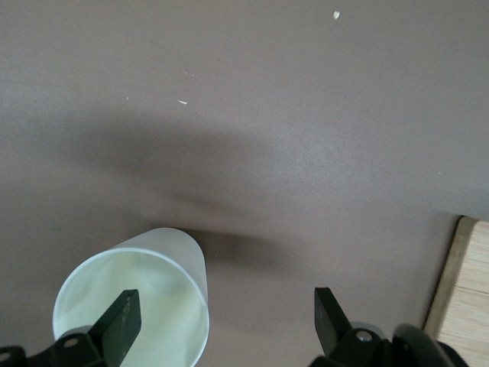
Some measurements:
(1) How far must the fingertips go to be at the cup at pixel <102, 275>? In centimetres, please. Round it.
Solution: 7
